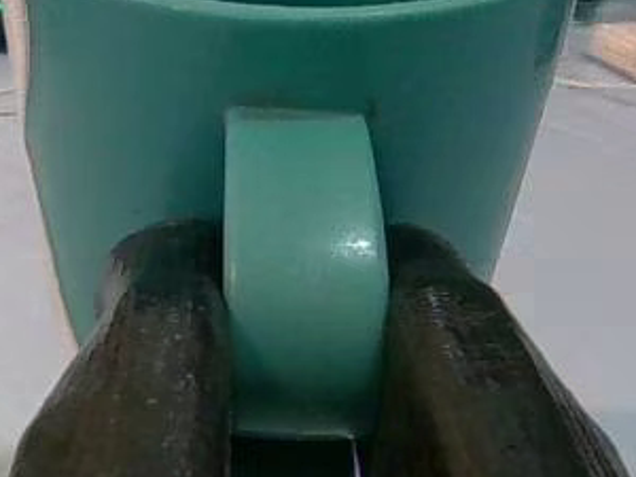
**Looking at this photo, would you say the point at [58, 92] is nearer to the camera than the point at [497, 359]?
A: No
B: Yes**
A

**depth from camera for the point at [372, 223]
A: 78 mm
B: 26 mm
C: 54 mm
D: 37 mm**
A

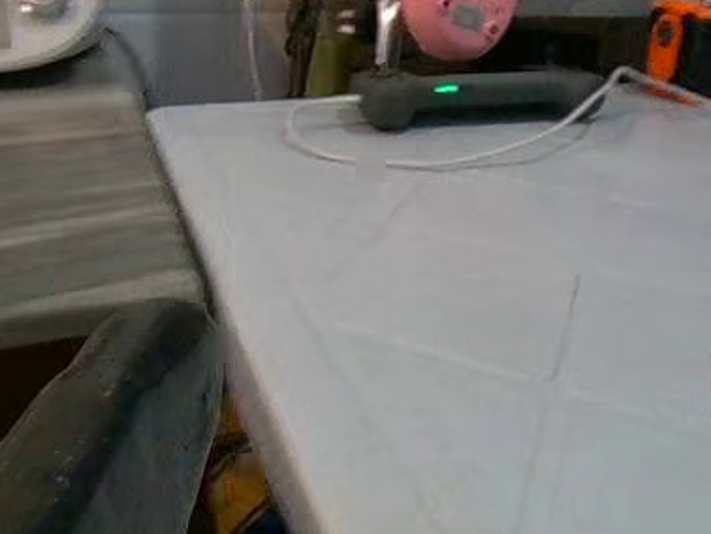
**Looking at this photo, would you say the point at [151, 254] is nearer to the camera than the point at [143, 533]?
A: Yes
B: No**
B

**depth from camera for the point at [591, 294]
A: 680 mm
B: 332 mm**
B

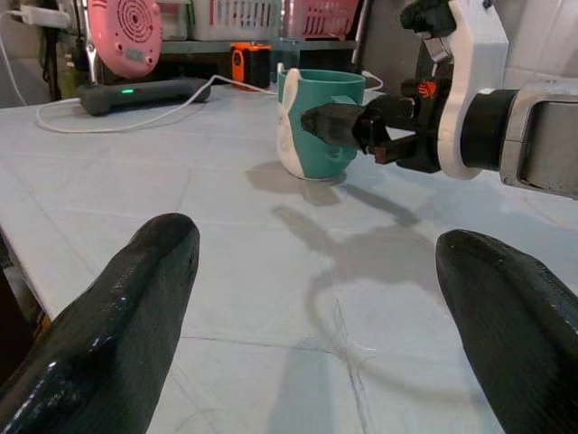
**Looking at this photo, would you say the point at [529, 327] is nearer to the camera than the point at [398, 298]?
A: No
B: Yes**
B

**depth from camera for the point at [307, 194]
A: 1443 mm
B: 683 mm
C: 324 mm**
C

